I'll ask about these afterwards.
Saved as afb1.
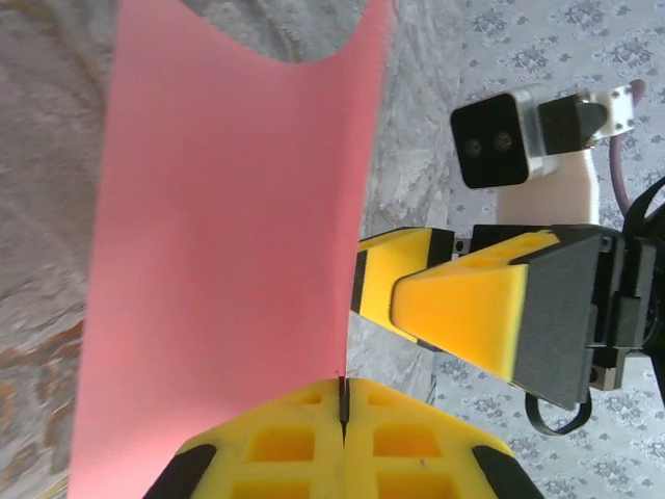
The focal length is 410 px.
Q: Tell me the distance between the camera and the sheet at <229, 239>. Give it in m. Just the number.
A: 0.161
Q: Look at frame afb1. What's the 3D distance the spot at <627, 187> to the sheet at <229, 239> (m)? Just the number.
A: 0.606
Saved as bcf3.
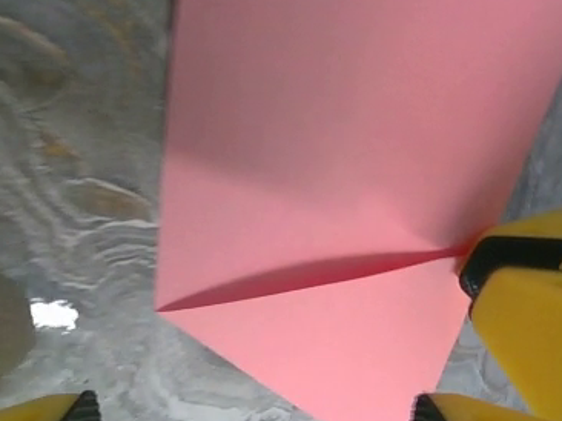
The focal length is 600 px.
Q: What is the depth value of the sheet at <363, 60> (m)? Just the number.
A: 0.114
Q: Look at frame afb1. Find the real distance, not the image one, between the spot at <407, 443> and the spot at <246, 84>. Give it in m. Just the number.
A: 0.147
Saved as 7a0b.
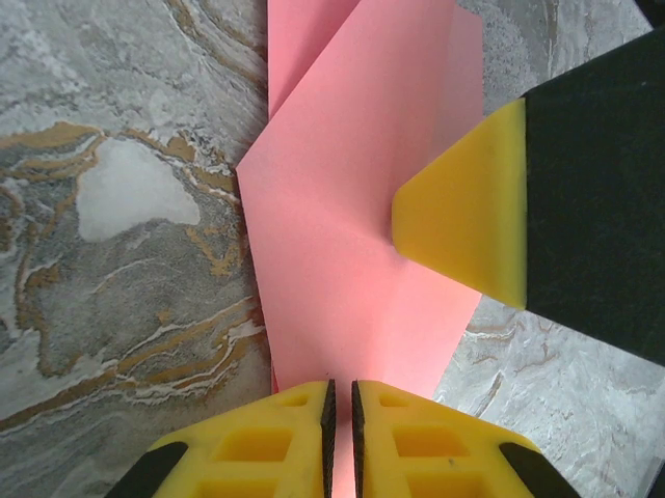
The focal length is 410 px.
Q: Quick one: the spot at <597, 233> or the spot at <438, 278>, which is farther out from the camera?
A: spot at <438, 278>
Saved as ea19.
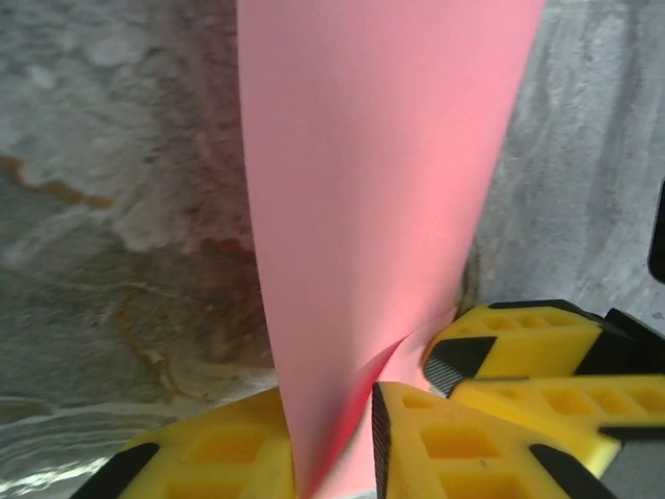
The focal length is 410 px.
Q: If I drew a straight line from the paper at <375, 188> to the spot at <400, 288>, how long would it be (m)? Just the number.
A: 0.037
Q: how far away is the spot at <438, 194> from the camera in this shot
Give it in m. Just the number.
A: 0.110
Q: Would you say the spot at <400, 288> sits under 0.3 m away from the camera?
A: yes
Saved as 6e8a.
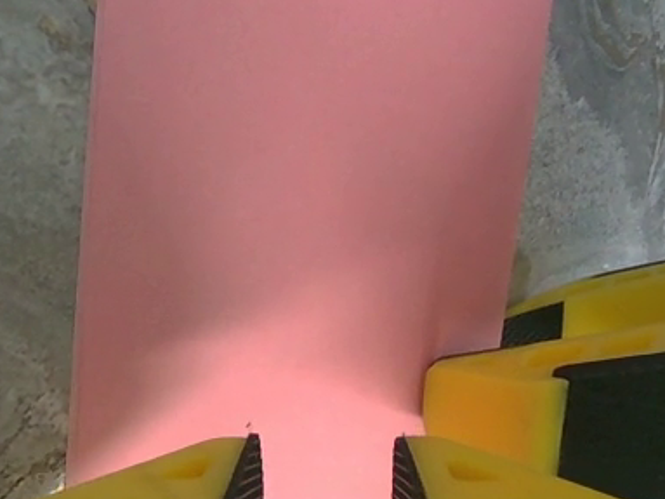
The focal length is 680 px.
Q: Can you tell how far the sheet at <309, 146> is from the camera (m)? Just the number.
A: 0.112
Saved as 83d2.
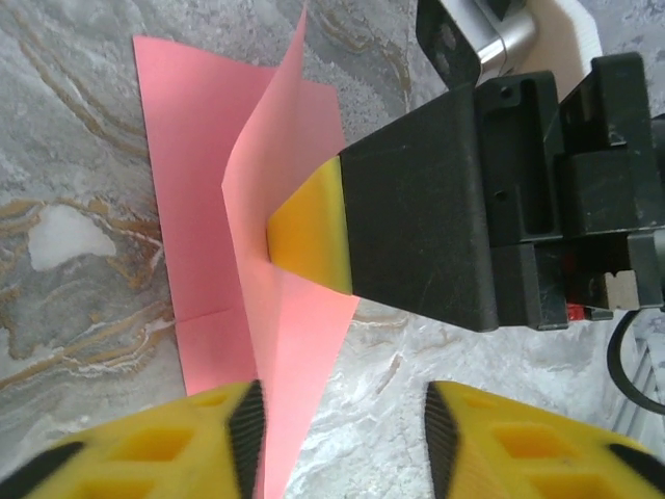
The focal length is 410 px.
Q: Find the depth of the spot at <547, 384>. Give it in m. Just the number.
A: 0.326
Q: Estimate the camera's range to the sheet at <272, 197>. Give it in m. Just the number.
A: 0.154
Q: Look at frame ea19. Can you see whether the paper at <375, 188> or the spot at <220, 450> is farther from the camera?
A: paper at <375, 188>
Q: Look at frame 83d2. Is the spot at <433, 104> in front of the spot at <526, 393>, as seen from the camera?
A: yes
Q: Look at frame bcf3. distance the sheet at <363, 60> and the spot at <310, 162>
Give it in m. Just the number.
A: 0.022
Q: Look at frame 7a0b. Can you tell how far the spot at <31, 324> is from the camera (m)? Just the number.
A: 0.066
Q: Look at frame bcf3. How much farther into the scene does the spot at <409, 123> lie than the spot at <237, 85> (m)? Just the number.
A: 0.032
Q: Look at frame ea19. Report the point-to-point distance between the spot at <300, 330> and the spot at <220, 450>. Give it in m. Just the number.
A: 0.029
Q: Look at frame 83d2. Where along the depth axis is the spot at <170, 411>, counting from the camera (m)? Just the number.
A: 0.074
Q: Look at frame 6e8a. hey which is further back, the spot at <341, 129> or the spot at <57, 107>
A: spot at <341, 129>
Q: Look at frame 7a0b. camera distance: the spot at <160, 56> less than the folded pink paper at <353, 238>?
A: yes
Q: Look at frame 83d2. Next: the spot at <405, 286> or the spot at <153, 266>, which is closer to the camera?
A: spot at <405, 286>
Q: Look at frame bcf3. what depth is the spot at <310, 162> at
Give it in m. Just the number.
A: 0.118
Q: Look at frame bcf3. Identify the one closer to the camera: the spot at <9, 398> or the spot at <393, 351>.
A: spot at <9, 398>
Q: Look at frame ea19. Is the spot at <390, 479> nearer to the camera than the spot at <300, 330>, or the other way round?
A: spot at <390, 479>
